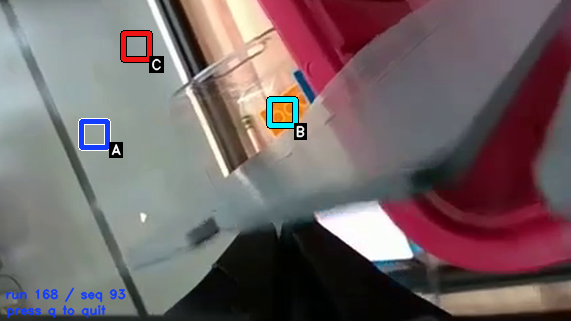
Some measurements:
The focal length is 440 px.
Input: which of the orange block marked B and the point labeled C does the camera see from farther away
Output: The point labeled C.
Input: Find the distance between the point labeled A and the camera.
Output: About 1.80 m.
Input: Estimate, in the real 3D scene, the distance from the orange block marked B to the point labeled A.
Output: About 1.60 m.
